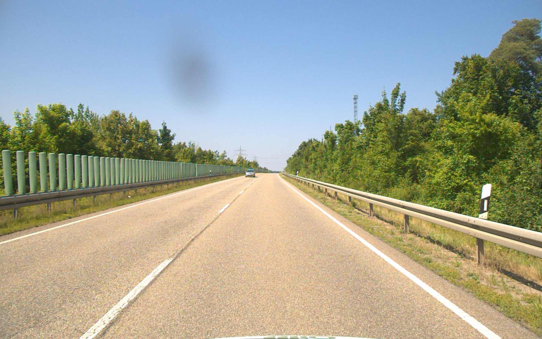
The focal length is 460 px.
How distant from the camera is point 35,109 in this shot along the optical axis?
25.8m

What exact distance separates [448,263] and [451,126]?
34.2 ft

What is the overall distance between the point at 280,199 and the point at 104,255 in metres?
15.9

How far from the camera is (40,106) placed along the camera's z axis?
1045 inches

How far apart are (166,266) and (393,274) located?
3.46m

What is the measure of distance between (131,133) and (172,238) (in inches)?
1516

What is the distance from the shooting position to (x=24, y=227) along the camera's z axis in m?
11.2

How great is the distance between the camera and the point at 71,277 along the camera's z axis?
6.40 meters

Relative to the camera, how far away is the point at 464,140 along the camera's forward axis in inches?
684

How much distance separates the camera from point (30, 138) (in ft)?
79.1

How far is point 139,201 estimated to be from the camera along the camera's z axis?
68.1ft

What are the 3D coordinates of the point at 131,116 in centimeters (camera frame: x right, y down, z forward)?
(-1480, -491, 4688)

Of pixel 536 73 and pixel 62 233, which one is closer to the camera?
pixel 62 233

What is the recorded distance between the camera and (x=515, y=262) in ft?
25.8

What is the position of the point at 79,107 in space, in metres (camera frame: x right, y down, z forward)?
(-13.31, -3.86, 30.96)

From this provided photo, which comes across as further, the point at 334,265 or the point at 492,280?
the point at 334,265

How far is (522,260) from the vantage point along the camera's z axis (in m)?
8.42

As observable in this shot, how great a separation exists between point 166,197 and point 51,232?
1305 centimetres

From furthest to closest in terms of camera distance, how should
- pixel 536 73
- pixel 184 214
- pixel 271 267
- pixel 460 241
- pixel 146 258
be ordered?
1. pixel 536 73
2. pixel 184 214
3. pixel 460 241
4. pixel 146 258
5. pixel 271 267

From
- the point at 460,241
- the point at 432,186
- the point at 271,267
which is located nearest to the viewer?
the point at 271,267

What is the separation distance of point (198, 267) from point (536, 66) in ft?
191

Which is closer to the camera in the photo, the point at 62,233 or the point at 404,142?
the point at 62,233

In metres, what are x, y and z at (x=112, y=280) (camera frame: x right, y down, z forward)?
(-2.25, 1.49, 6.29)
